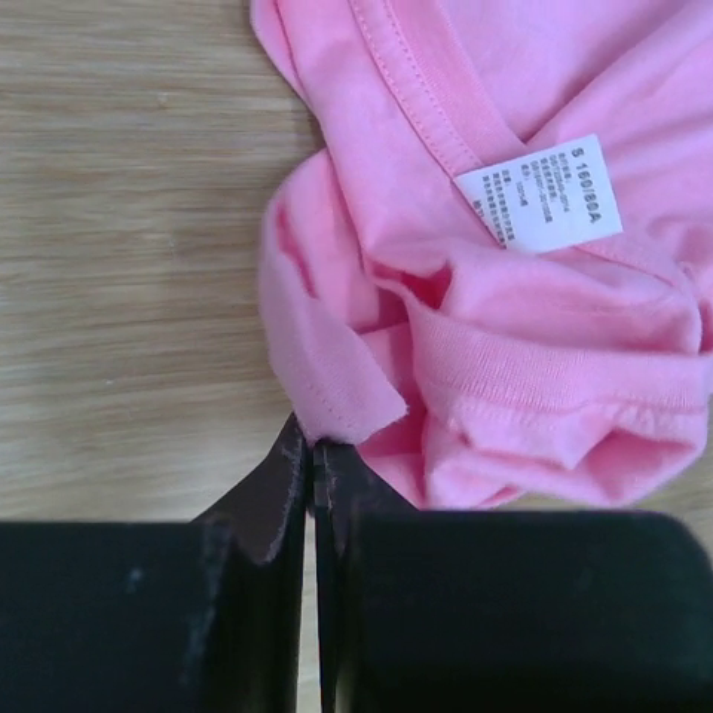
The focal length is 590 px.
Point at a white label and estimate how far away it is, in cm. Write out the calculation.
Pixel: (542, 201)
Endpoints: (483, 220), (610, 182)
Apparent span = √((610 − 483)² + (220 − 182)²) = 133 px
Real span ≈ 4.4 cm
Distance from the camera = focal length × real span / apparent span = 590 × 4.4 / 133 = 19.5 cm
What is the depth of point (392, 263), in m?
0.178
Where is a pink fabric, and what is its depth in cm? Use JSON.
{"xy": [486, 372], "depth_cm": 16.3}
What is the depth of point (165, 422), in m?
0.185
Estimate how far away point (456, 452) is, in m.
0.167
